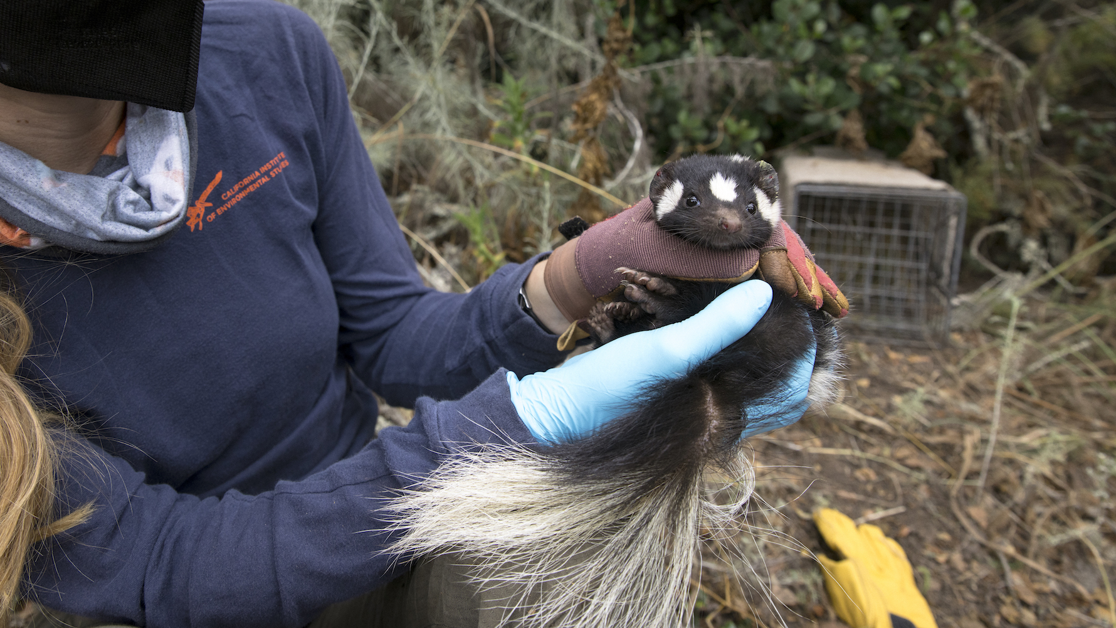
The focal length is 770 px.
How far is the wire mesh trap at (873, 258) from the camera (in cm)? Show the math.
Endpoints: (875, 152), (875, 339)
Real size ≈ 22.3 cm
Size in pixels = 339 - 152 = 187 px
Distance from the camera = focal length * real size / size in pixels = 770 * 22.3 / 187 = 91.8 cm
